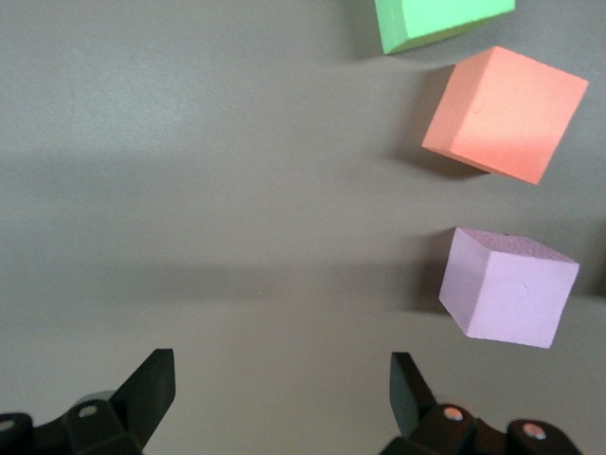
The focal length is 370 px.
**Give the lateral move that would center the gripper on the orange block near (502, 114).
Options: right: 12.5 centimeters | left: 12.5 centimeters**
right: 12.5 centimeters

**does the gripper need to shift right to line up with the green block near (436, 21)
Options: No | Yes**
Yes

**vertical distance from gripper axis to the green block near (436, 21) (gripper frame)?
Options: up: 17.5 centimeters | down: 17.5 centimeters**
up: 17.5 centimeters

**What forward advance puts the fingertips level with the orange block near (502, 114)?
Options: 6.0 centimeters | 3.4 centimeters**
6.0 centimeters

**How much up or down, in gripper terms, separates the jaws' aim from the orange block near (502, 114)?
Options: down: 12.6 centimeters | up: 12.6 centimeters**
up: 12.6 centimeters

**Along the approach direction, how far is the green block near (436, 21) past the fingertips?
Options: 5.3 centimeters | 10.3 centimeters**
5.3 centimeters

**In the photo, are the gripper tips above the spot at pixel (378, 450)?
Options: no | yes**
yes

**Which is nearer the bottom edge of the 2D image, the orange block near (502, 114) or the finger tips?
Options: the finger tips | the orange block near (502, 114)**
the finger tips

